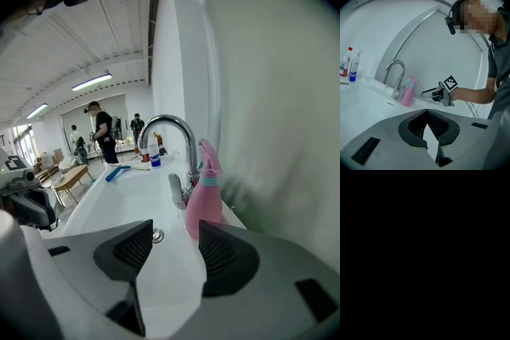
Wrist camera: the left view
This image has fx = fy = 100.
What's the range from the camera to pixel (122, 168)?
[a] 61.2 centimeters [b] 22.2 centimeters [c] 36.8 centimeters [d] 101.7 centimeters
[a]
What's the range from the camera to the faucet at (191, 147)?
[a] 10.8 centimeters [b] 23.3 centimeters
[b]
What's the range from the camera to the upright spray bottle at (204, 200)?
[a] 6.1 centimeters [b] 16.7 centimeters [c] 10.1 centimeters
[b]
